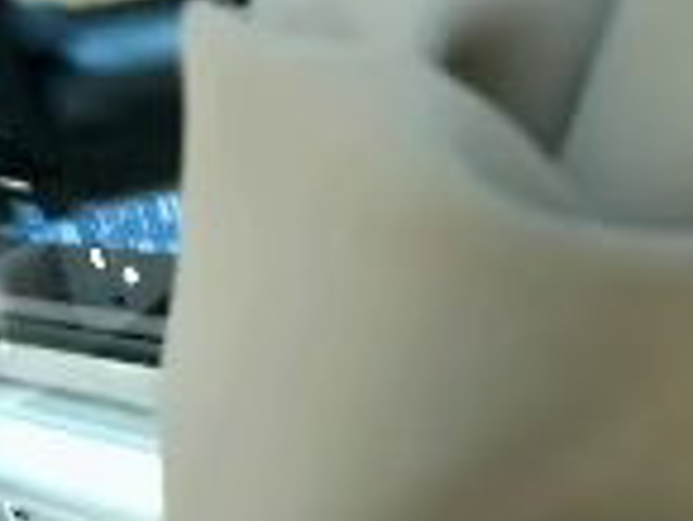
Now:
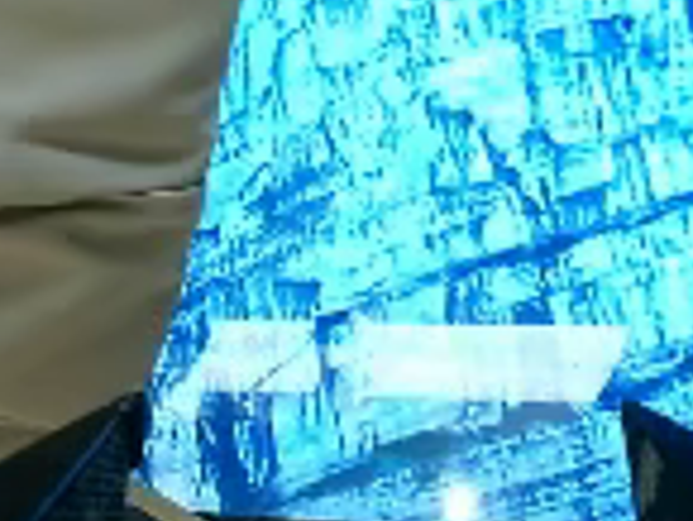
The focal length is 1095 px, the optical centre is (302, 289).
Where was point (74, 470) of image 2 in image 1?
on the gripper
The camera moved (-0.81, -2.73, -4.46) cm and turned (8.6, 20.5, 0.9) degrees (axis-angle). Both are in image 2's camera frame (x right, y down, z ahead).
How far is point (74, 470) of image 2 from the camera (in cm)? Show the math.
Same point in image 1: it moves with the camera, so can't triangulate
Depth by eye ≈ 14.4 cm
